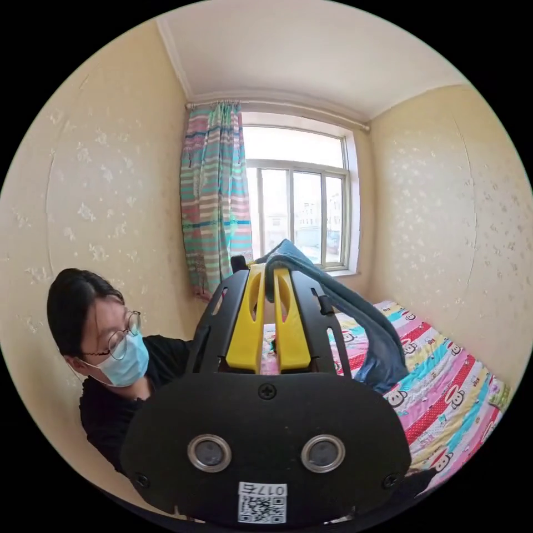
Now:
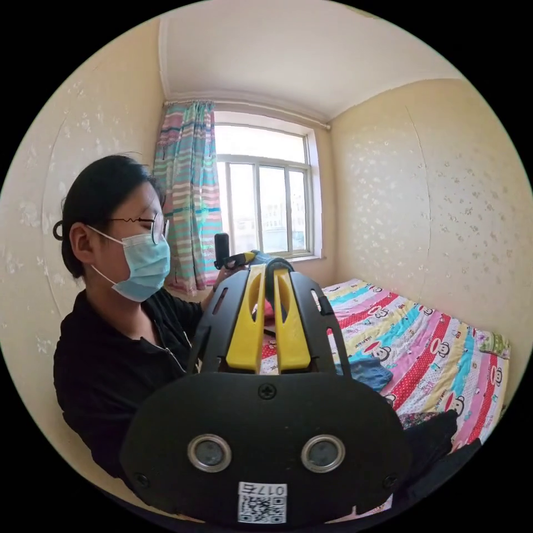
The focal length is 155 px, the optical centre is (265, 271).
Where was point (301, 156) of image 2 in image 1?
[339, 160]
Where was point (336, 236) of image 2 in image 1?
[373, 251]
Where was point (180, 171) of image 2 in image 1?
[206, 181]
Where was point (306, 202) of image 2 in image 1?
[343, 212]
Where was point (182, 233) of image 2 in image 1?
[209, 248]
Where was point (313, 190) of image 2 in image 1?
[351, 199]
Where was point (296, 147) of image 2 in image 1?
[333, 150]
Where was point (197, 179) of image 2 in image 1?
[225, 188]
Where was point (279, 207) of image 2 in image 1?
[314, 217]
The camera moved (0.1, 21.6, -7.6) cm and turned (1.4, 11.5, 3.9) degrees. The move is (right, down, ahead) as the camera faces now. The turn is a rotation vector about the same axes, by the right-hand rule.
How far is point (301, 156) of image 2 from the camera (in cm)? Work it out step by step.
In image 1: (339, 160)
Lens distortion: too large to triangulate
Estimated depth: about 197.3 cm
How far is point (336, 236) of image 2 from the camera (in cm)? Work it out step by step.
In image 1: (373, 251)
Lens distortion: too large to triangulate
Estimated depth: about 223.1 cm
